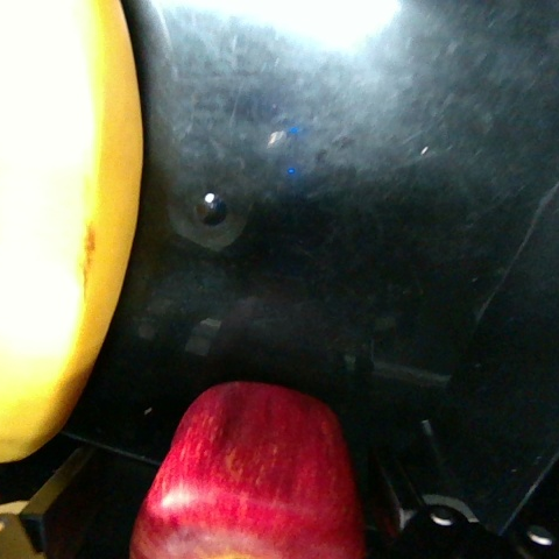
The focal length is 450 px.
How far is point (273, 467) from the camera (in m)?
0.119
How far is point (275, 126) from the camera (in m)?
0.130
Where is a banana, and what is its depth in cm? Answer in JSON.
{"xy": [47, 64], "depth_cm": 10.1}
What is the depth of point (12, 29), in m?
0.099
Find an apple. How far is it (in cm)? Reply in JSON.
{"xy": [254, 483], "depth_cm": 11.4}
